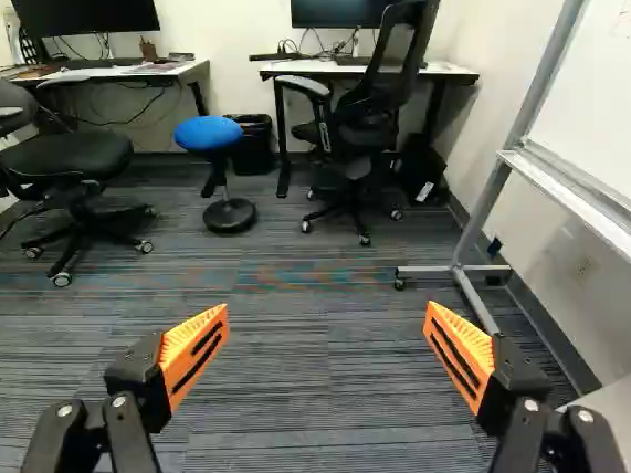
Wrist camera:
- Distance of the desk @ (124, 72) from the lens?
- It's 59.1 inches away.
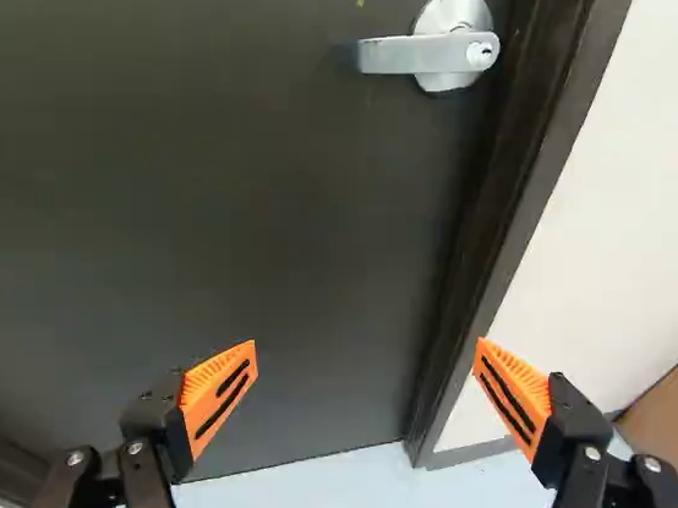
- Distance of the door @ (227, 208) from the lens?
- It's 15.3 inches away.
